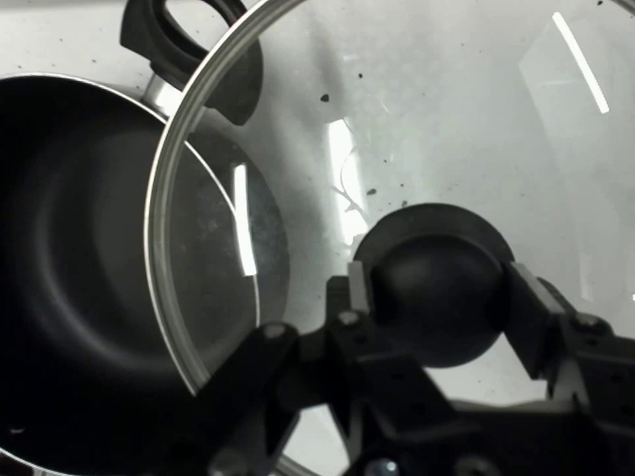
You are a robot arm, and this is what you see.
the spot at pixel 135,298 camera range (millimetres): 408
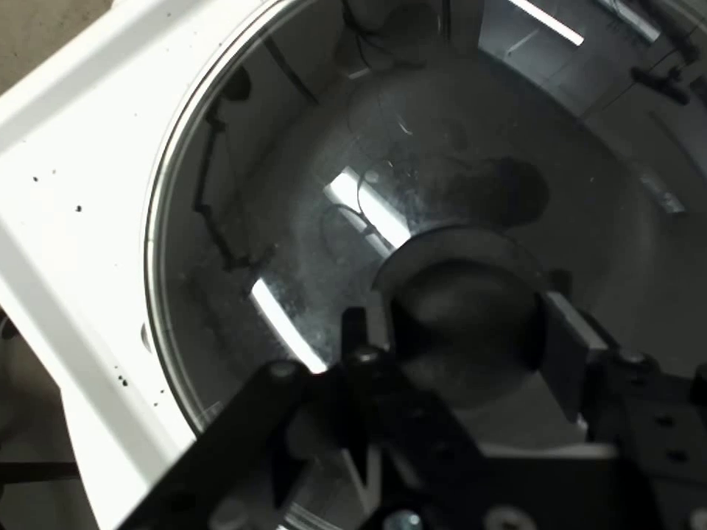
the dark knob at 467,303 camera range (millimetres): 161
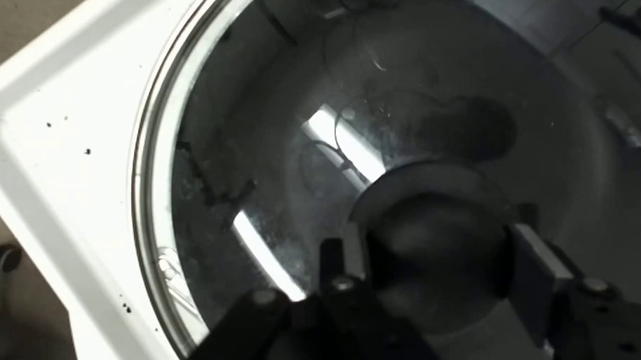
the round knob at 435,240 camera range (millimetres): 157
